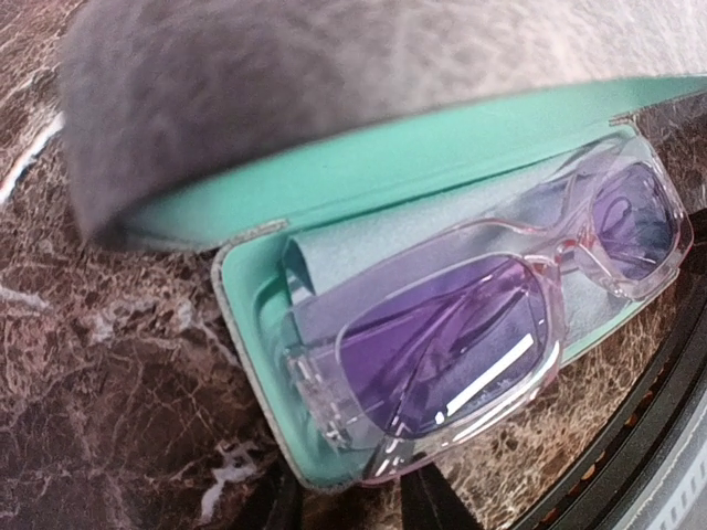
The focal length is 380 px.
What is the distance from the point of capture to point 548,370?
3.09 inches

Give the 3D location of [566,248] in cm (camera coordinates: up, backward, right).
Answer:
(0.4, -8.4, 5.5)

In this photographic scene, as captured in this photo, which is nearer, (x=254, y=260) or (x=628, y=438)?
(x=254, y=260)

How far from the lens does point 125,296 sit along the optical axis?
3.59 inches

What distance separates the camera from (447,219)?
83 mm

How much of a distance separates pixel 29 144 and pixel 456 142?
0.128m

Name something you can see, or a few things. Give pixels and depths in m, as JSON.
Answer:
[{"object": "sunglasses", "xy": [475, 332], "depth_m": 0.076}, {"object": "light blue cloth", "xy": [365, 248], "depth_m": 0.079}]

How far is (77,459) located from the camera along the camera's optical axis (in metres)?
0.083

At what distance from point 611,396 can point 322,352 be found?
0.408ft

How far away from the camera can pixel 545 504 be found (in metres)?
0.110

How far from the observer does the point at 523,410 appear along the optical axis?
0.363 ft

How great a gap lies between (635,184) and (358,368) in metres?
0.104

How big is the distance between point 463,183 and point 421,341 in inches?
1.53

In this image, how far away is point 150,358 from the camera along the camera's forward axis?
0.299ft

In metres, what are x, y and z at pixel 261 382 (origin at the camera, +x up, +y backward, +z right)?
(-0.026, -0.080, -0.018)

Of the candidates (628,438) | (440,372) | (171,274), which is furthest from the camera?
(628,438)

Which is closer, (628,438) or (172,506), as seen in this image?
(172,506)

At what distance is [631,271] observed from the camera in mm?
89
